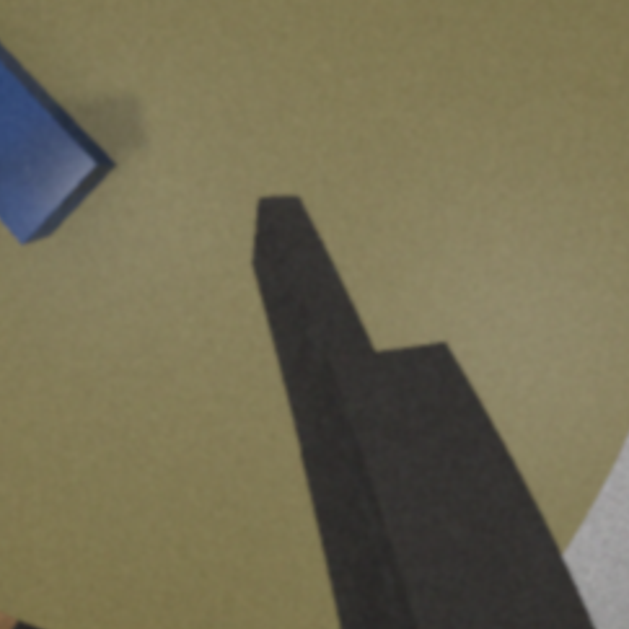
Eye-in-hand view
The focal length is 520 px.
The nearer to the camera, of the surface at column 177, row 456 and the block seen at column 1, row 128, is the block seen at column 1, row 128.
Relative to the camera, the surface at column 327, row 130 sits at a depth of 22 centimeters.
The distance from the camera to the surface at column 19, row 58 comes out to 19 centimeters.
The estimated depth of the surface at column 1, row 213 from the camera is 19 centimeters.
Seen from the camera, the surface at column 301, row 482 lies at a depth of 27 centimeters.
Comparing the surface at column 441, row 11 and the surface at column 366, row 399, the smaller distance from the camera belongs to the surface at column 366, row 399.
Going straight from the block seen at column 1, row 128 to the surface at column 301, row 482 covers 22 centimeters.
